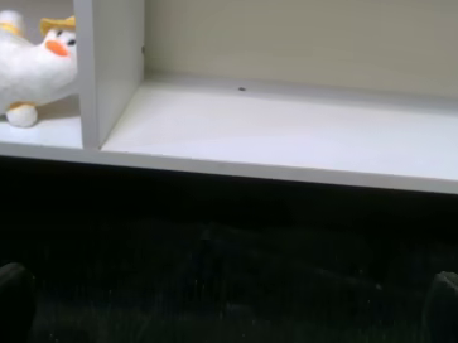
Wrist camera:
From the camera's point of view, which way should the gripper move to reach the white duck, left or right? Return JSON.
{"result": "left"}
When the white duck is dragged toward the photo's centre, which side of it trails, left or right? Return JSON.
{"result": "left"}
